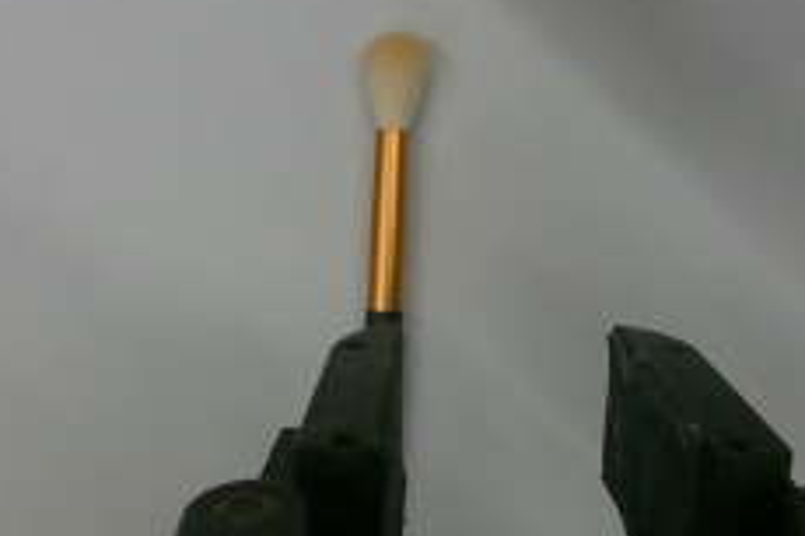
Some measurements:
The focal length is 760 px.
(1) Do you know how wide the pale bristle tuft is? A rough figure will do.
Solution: 1 cm
